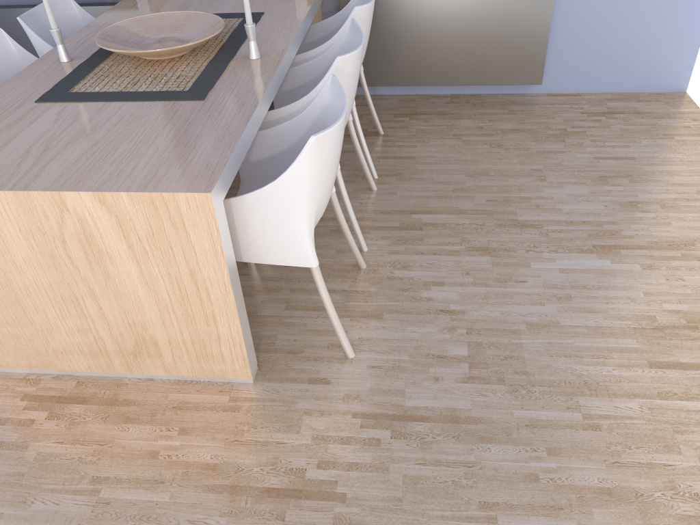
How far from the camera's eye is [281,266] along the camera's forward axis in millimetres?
2444

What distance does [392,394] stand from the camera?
190 centimetres

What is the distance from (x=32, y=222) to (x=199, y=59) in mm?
979

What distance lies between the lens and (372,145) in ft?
10.6

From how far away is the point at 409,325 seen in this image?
2138 millimetres

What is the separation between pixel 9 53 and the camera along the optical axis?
8.45 ft

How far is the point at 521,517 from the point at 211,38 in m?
2.10

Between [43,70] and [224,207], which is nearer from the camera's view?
[224,207]

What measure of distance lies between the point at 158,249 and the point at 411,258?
1.10m

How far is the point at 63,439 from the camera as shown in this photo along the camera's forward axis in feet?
6.00

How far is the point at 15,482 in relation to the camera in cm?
172

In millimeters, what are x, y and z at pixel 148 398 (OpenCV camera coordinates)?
(-643, 433, 1936)

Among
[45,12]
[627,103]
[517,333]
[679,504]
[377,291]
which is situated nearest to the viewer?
[679,504]

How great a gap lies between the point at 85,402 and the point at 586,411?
1557 mm

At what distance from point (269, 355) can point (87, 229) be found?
0.73 metres

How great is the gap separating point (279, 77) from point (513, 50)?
1771mm

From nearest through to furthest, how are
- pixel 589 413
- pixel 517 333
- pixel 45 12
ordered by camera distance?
1. pixel 589 413
2. pixel 517 333
3. pixel 45 12

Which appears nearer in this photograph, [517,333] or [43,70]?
[517,333]

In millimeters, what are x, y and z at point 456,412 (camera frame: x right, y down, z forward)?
(321, 453, 1831)

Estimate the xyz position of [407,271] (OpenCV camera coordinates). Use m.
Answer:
(0.23, 0.03, 2.38)

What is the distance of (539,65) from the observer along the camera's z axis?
3476 mm

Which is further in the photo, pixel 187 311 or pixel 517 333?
pixel 517 333

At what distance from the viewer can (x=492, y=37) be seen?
3.41 meters
